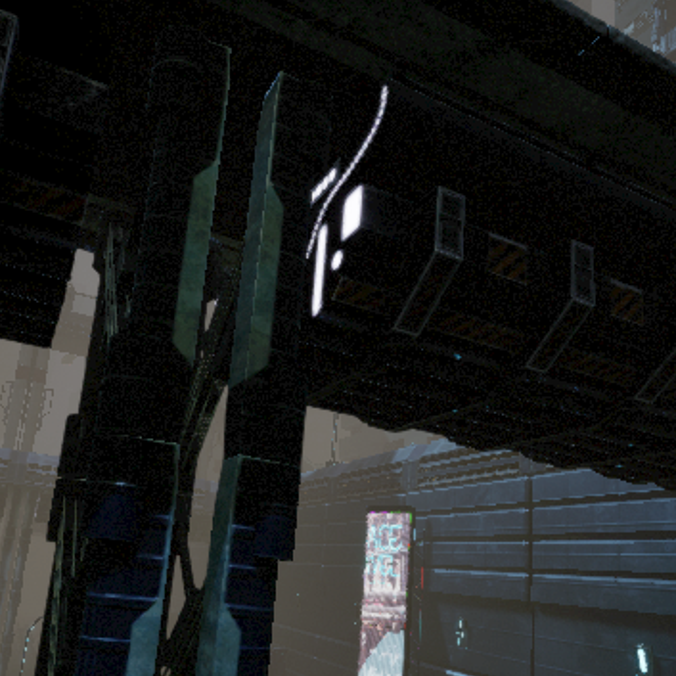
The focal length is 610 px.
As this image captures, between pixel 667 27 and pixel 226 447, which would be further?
pixel 667 27

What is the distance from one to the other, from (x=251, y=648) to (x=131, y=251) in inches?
136

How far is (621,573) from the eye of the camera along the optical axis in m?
15.2

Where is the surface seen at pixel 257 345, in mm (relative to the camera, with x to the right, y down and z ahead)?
(-578, 67, 4247)

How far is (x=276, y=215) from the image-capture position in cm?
466

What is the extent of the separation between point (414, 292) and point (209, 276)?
3048 mm

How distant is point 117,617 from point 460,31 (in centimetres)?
451

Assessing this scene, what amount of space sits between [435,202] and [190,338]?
208 cm

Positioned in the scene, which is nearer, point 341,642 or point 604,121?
point 604,121

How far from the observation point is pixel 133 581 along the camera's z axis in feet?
10.9

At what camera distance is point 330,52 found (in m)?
5.01

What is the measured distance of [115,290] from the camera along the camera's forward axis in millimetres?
4897

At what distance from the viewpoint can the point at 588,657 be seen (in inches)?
602

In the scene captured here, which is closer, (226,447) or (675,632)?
(226,447)

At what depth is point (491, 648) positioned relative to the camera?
17884mm

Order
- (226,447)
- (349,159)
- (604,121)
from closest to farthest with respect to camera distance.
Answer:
(226,447) → (349,159) → (604,121)

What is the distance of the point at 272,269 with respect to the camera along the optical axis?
4504mm

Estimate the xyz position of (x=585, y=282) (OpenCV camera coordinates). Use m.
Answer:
(1.93, -0.39, 5.39)

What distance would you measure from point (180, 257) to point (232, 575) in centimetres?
213

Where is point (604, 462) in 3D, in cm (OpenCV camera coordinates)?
(318, 157, 783)

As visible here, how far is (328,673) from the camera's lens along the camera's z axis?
24.3 m

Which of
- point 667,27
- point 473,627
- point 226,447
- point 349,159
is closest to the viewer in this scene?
point 226,447

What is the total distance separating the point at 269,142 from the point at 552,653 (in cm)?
1628
